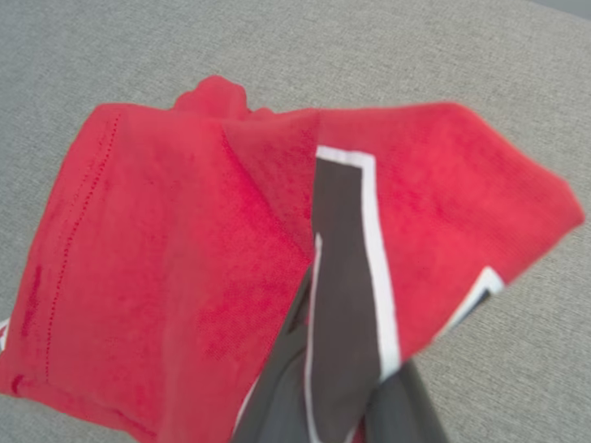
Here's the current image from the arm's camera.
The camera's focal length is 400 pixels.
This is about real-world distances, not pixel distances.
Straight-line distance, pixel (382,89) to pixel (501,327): 0.156 metres.
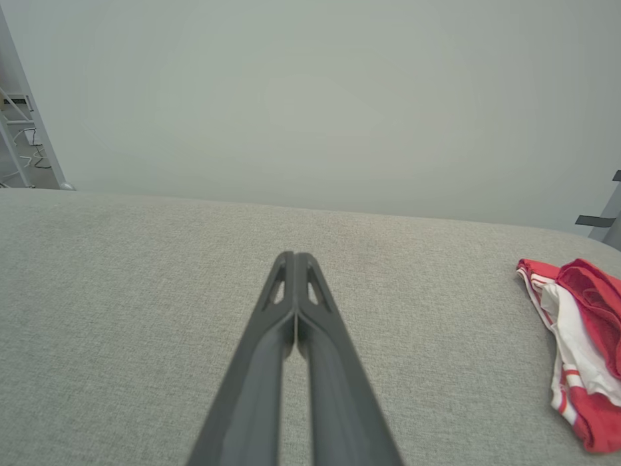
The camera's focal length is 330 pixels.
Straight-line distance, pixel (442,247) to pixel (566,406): 0.203 metres.
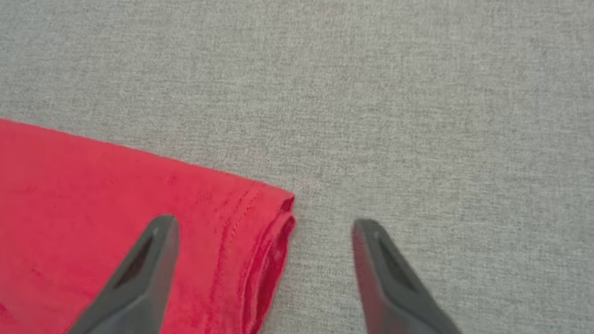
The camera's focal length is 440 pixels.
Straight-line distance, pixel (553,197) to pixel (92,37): 0.250 metres.
